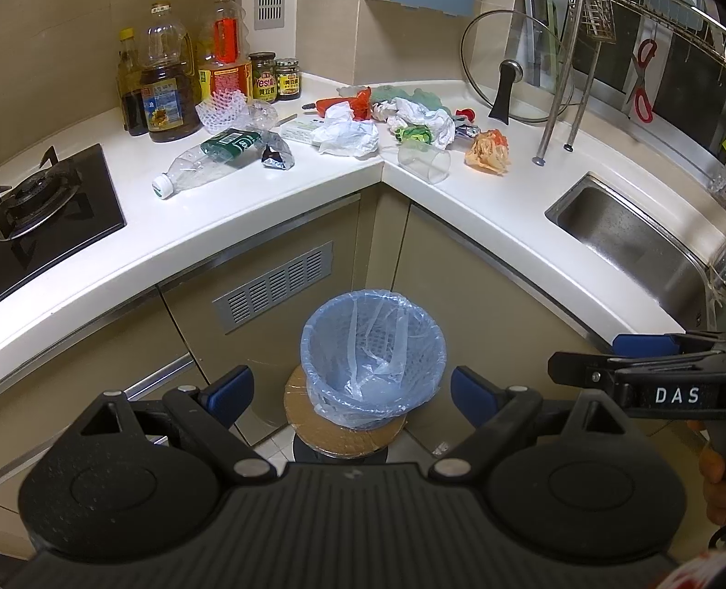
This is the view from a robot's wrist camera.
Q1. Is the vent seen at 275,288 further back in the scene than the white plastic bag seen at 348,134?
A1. Yes

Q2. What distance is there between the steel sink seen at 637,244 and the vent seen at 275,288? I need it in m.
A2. 0.819 meters

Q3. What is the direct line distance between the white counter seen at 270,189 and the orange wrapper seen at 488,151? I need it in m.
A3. 0.353 meters

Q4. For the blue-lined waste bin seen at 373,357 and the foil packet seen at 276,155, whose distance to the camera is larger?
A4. The blue-lined waste bin

